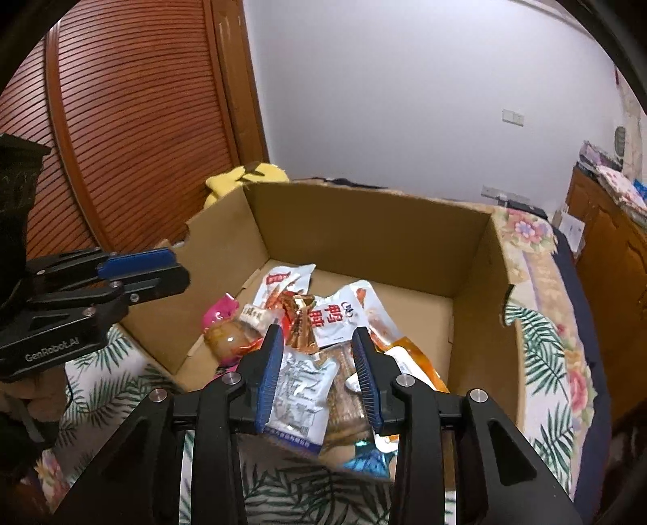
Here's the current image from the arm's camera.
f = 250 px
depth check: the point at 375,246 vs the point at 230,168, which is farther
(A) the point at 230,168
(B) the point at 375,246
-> (A)
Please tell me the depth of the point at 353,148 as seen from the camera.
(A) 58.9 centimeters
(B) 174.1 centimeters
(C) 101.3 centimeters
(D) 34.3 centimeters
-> (B)
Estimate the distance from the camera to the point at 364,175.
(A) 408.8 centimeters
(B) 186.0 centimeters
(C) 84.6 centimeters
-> (B)
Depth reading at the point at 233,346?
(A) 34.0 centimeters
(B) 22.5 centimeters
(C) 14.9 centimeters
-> (B)
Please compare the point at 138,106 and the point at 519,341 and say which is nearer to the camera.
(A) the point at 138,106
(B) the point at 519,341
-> (B)
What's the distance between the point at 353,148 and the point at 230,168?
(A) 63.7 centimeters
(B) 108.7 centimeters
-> (B)
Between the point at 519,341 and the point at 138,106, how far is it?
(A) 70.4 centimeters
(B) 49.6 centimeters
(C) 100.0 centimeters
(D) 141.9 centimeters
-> (C)
